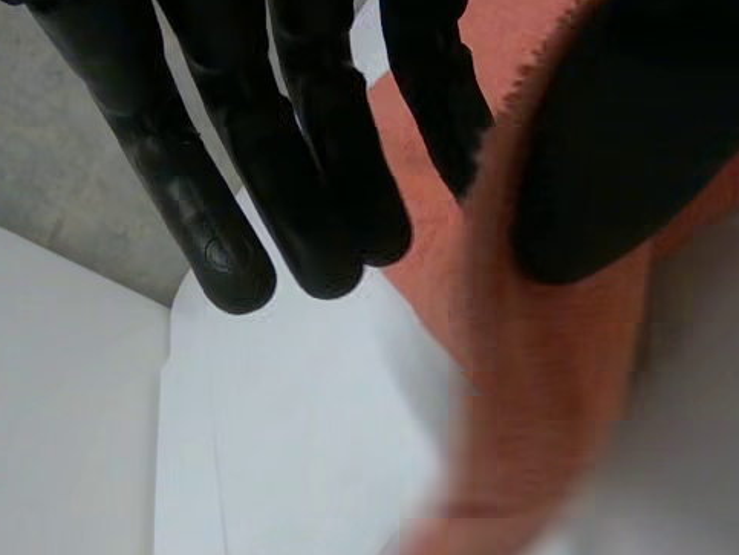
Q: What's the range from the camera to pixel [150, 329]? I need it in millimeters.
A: 623 mm, roughly.
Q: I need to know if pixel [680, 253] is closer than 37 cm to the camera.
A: yes
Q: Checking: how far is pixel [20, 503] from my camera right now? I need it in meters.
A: 0.343 m from the camera.
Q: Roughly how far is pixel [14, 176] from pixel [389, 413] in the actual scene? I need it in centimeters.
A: About 55.7 cm, straight-line.
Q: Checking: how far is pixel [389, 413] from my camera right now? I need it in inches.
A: Depth: 8.9 in.
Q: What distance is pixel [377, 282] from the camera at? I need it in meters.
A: The depth is 0.288 m.
